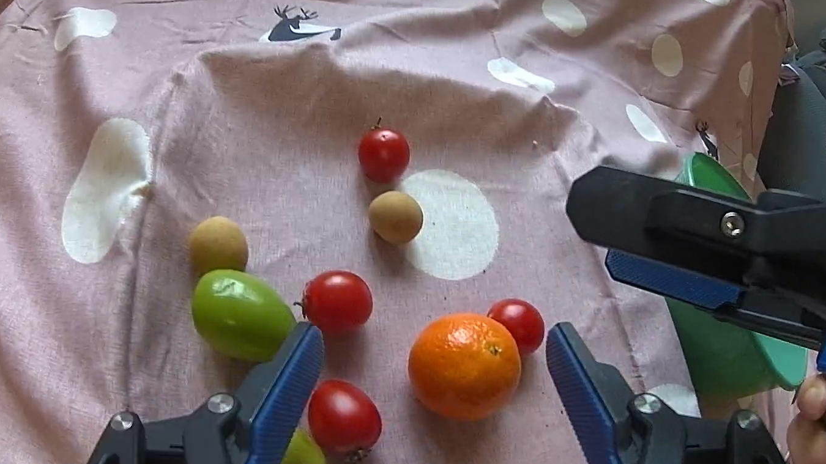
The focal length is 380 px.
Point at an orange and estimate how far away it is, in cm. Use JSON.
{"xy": [465, 365], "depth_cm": 13.0}
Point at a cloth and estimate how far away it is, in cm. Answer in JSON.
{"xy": [377, 34], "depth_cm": 23.9}
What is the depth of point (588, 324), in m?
0.198
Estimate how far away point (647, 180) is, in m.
0.073
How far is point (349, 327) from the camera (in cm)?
14.7
